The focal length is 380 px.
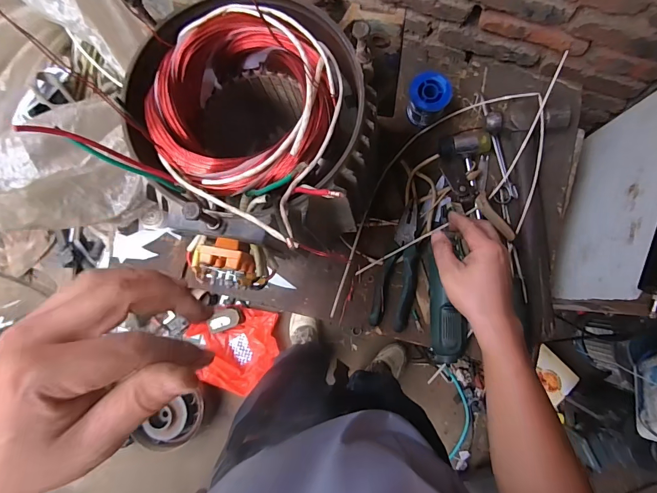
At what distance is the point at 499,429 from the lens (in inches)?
14.83

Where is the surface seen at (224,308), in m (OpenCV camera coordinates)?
(-0.357, 0.218, 1.371)

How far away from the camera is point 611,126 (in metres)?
0.63

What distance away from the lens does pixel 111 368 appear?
202mm

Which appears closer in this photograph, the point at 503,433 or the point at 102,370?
the point at 102,370

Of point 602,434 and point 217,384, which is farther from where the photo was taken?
point 217,384

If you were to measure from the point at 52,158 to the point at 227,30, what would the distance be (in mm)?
256

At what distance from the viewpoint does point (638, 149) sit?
0.53 m

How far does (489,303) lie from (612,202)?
0.37 m

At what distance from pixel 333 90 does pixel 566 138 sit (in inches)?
16.92

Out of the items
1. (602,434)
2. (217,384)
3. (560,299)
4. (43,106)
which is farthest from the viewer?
(217,384)

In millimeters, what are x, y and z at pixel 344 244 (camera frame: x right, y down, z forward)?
(27, -4, 585)

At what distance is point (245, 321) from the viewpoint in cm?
138.5

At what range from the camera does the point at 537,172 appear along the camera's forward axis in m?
0.52

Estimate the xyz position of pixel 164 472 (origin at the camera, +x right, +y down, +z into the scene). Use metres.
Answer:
(-0.580, 0.815, 1.437)

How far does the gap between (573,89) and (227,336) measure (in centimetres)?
127.7

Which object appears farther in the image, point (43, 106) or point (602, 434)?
point (602, 434)

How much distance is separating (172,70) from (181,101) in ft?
0.09

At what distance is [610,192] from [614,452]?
0.77m

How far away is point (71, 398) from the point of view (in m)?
0.20

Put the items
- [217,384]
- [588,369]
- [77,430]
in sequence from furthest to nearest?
1. [217,384]
2. [588,369]
3. [77,430]

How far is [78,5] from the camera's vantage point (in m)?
0.45

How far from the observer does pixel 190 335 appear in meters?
1.41
